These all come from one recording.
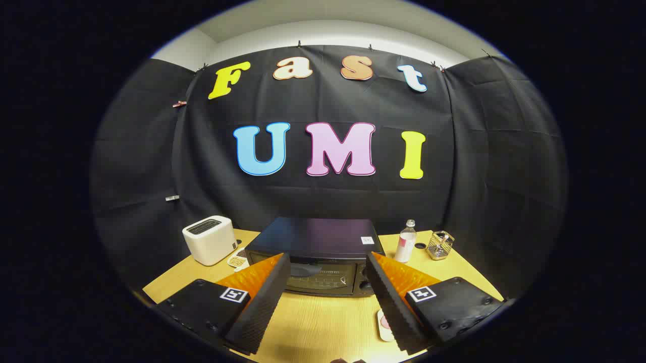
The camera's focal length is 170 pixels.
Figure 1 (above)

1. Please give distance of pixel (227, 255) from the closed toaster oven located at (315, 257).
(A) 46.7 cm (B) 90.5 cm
A
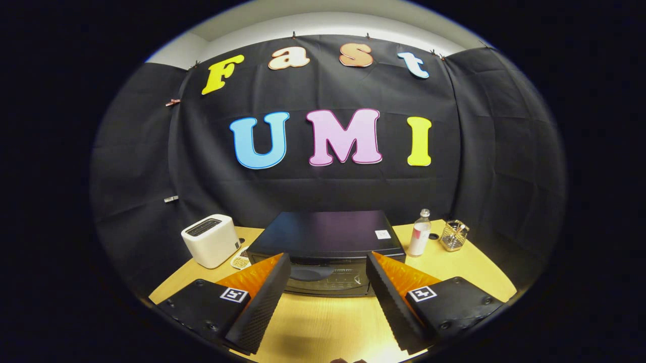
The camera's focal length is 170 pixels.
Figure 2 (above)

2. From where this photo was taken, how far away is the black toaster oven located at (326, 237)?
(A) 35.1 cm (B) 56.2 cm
A
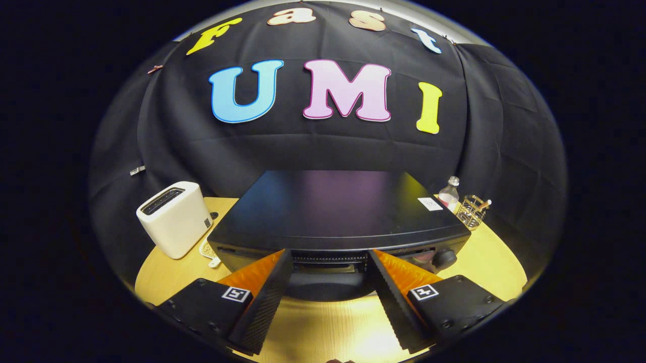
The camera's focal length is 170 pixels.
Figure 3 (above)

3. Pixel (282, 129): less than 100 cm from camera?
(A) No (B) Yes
B
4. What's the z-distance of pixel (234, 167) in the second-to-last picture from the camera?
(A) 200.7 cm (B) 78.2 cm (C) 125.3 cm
B
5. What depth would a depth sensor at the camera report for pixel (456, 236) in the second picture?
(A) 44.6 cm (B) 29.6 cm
A
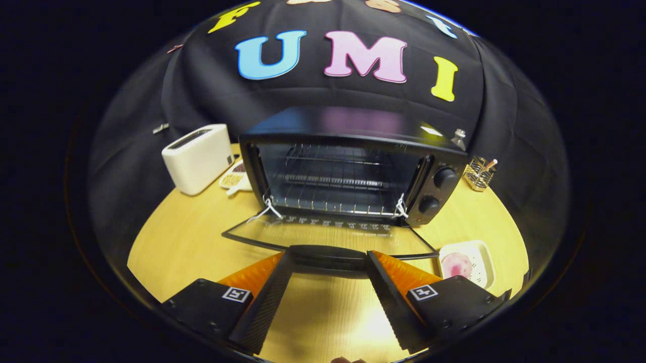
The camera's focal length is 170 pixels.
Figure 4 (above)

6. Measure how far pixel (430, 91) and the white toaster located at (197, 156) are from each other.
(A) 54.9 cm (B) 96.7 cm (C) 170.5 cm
B
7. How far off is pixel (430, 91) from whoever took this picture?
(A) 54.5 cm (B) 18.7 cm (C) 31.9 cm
A
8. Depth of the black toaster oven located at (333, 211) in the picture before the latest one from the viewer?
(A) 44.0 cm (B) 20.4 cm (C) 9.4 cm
B
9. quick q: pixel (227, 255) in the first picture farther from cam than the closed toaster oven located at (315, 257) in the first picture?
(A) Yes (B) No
A
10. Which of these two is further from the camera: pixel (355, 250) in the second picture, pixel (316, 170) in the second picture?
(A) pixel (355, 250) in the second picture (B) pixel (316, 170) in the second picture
B
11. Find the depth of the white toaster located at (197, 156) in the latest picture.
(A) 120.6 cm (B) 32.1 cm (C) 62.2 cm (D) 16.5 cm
B
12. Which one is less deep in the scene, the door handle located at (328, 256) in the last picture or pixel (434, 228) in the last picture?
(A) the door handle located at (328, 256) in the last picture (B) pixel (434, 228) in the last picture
A
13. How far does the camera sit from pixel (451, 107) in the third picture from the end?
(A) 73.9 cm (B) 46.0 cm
A
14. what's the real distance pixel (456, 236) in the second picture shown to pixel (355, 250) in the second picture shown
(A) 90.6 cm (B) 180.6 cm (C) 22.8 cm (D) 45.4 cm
D
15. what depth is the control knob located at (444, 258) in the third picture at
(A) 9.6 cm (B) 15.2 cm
B
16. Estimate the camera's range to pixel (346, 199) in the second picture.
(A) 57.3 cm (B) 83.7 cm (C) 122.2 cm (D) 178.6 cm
B
